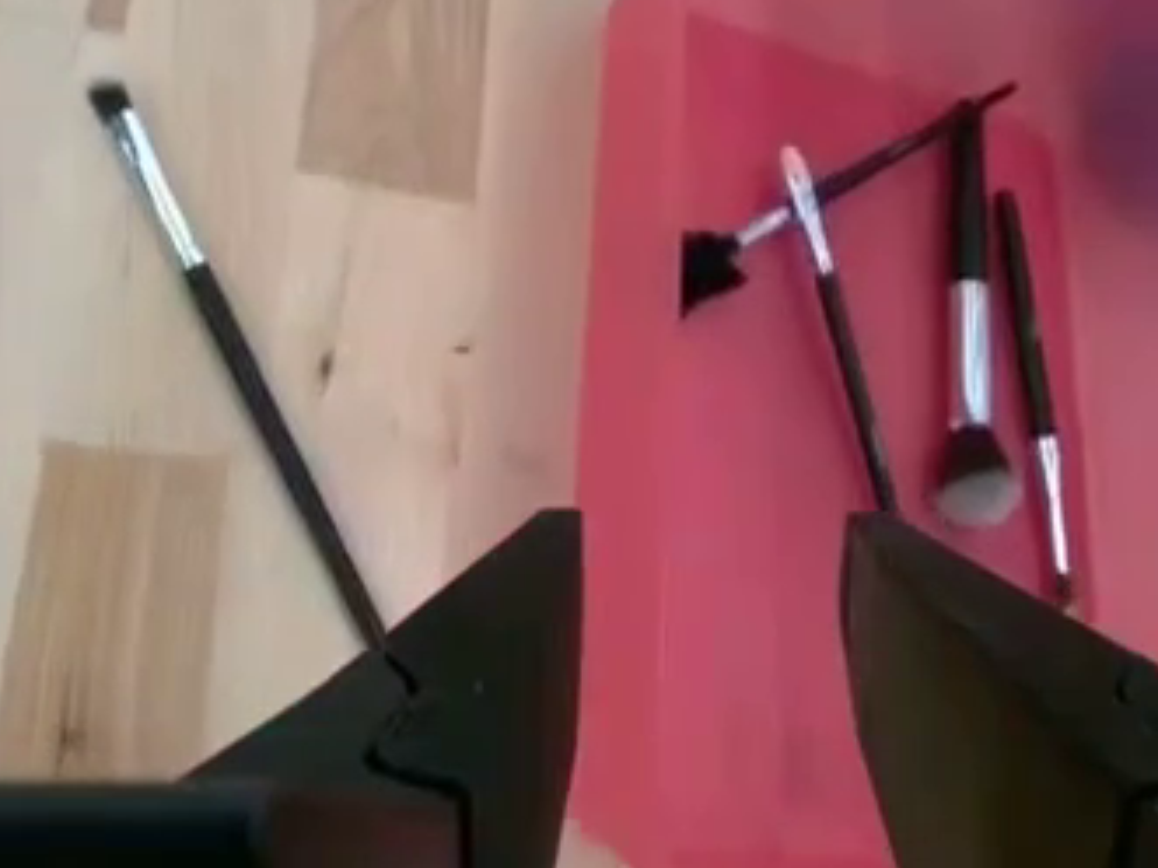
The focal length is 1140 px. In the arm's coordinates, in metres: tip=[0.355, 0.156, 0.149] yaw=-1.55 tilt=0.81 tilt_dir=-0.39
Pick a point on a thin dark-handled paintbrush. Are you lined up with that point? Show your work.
Thin dark-handled paintbrush: pixel (106, 96)
Where the gripper would land if it went straight down: (374, 689)
Error right in the picture: about -0.074 m
Error up in the picture: about 0.129 m
Picture right, in the arm's axes = (cos(yaw), sin(yaw)) = (cos(-1.55), sin(-1.55)) = (0.021, -1.000)
Picture up, in the arm's axes = (-sin(yaw), cos(yaw)) = (1.000, 0.021)
Move = error right * picture right + error up * picture up = -0.074 * (0.021, -1.000) + 0.129 * (1.000, 0.021) = (0.127, 0.077) m
Goal = tip + move = (0.355, 0.156) + (0.127, 0.077) = (0.482, 0.233) m
Length of the move = sqrt(0.127^2 + 0.077^2) = 0.149 m
Lined up (within 0.02 m)? 0.149 >= 0.02, so no
